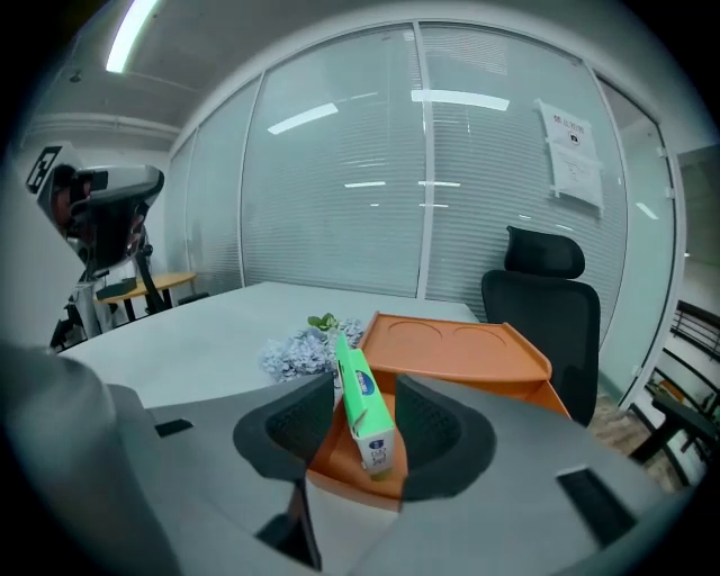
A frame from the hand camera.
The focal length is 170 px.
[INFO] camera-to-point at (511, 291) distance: 406mm
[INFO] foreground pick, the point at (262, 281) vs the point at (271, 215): the point at (271, 215)
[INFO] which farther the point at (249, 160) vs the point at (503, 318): the point at (249, 160)
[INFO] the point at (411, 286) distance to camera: 726mm
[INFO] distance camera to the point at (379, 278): 763mm
